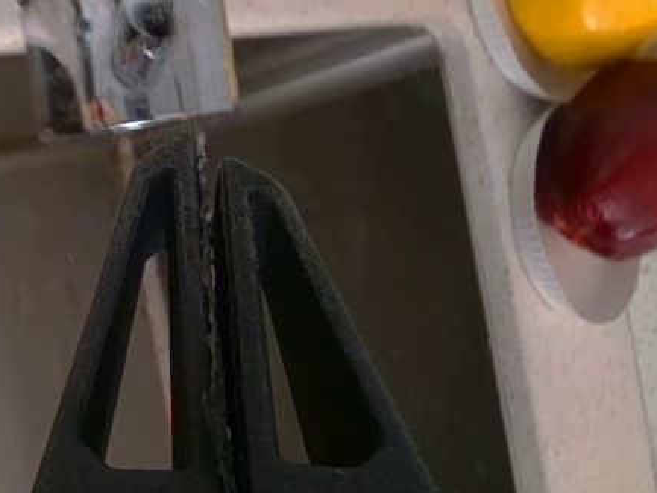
Operator: Tell me if the point at (521, 214) is beyond 80 cm from the camera. (yes/no)
Robot: No.
Operator: depth from camera for the point at (519, 55)
Use cm.
Robot: 48.0 cm.
Operator: Please tell me the depth of the point at (323, 197) as seen from the camera. Use cm.
Robot: The point at (323, 197) sits about 51.7 cm away.
Operator: Find the depth of the point at (436, 61). Use cm.
Robot: Close to 47.7 cm.
Operator: Report the depth value at the point at (571, 99). Use cm.
Robot: Maybe 48.1 cm.
Operator: How far is the point at (323, 197) from the point at (521, 214)? Use cm.
Robot: The distance is about 9.8 cm.
Operator: Report the depth value at the point at (97, 222). Use cm.
Robot: Roughly 54.5 cm from the viewpoint.
Operator: what depth is the point at (469, 114) at
Use cm.
Robot: 47.5 cm from the camera.
